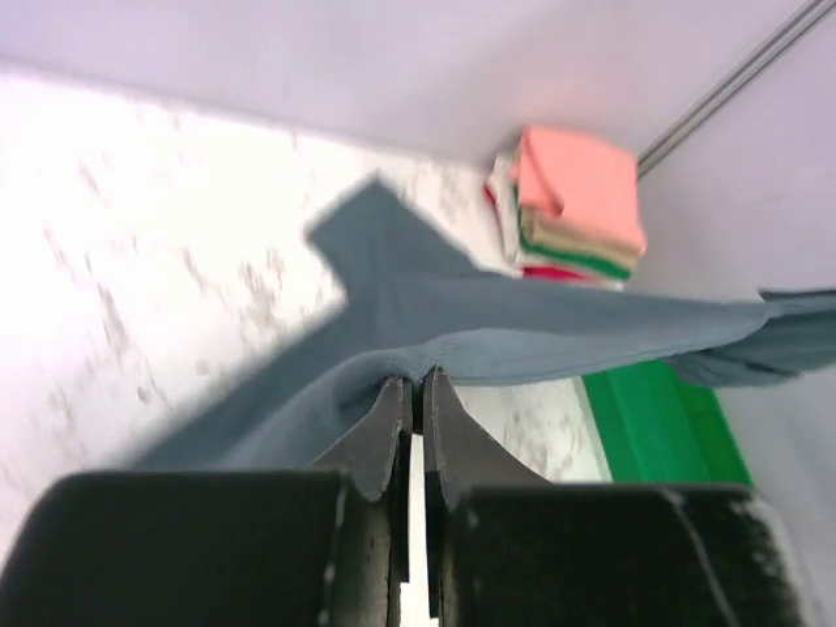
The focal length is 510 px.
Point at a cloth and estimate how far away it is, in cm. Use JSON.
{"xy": [576, 179], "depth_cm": 82.0}
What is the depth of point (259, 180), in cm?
70.5
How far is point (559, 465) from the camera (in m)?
0.705
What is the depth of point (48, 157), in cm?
58.2
